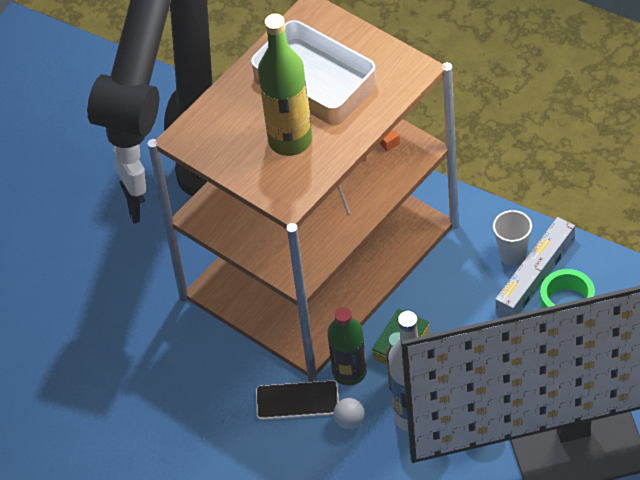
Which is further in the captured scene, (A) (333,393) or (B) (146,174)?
(B) (146,174)

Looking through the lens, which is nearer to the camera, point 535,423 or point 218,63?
point 535,423

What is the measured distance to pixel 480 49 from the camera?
20.204ft

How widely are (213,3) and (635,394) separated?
2.35 metres

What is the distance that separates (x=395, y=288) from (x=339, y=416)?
31.8cm

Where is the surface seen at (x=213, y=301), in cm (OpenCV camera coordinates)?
(-19.6, 11.3, 460.1)

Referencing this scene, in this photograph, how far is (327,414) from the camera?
14.596 ft

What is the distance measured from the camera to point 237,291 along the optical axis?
4610 millimetres

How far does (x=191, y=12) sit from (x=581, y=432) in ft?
3.31

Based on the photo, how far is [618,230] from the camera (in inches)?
228.43

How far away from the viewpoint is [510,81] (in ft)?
19.98

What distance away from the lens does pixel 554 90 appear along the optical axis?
6064mm

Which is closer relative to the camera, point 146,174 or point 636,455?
point 636,455

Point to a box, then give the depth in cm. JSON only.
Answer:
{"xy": [535, 268], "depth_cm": 455.5}

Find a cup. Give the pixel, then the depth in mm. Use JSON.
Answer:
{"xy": [512, 236], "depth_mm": 4627}

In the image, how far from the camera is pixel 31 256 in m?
4.71

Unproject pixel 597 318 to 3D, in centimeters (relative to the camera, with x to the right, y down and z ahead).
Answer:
(45.2, 12.8, 407.0)

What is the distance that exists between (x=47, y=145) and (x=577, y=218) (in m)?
1.49

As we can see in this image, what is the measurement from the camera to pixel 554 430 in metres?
4.39
